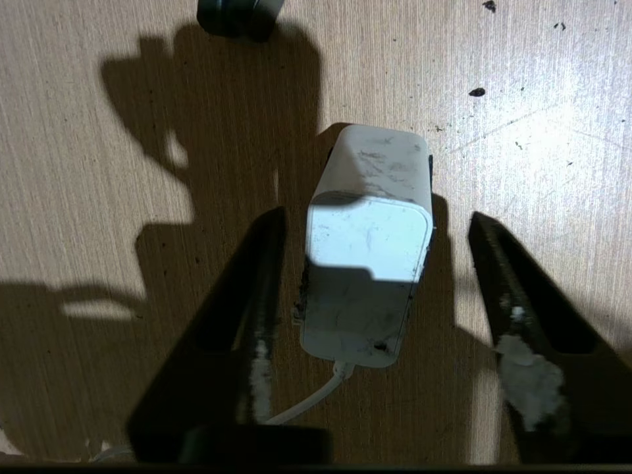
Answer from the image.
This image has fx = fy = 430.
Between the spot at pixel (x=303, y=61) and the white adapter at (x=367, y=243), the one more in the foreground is the white adapter at (x=367, y=243).
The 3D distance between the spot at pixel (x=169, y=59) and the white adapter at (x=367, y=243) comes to 9.9 centimetres.
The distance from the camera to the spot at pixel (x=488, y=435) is 17.4 centimetres.
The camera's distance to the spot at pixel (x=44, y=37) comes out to 15.4 centimetres.
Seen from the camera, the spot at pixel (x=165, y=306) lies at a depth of 17.6 centimetres.
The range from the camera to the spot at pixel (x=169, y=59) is 14.8 centimetres.
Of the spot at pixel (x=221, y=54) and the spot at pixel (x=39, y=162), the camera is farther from the spot at pixel (x=39, y=162).
